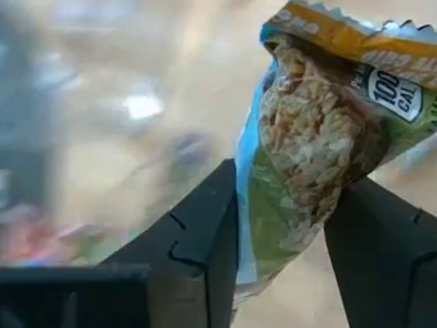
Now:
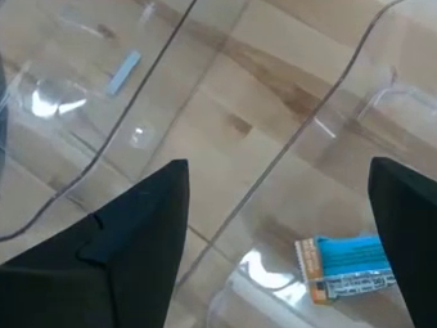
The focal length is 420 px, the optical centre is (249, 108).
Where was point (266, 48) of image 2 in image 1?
out of view
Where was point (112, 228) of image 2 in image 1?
on the gripper
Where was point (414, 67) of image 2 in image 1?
out of view
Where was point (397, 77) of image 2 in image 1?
out of view
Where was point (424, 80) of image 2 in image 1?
out of view
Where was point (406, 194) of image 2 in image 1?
on the gripper
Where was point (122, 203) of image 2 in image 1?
on the gripper
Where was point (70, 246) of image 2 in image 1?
on the gripper
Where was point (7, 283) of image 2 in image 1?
on the gripper
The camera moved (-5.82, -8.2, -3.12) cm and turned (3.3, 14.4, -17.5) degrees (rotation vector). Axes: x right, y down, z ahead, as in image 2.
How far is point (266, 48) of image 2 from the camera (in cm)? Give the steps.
Same point in image 1: out of view, so can't triangulate
Depth ≈ 32.6 cm
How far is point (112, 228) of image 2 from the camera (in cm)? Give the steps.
Same point in image 1: it moves with the camera, so can't triangulate
Depth ≈ 6.9 cm
